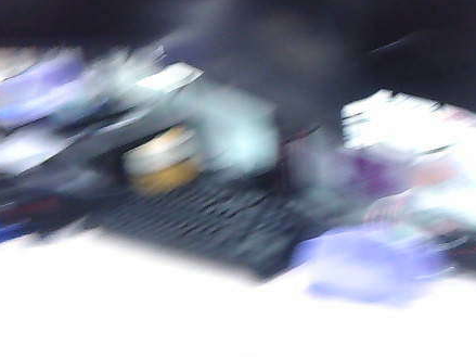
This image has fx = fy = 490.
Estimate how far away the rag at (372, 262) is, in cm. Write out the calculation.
Physical size: about 22.5 cm
Edge pixels: (294, 257), (448, 268)
Size in pixels = sqrt((448 - 294)^2 + (268 - 257)^2) = 154 px
Distance from the camera = focal length * physical size / size in pixels = 490 * 22.5 / 154 = 71.6 cm
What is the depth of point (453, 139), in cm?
79.0
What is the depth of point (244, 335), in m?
0.630
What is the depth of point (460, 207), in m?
0.736
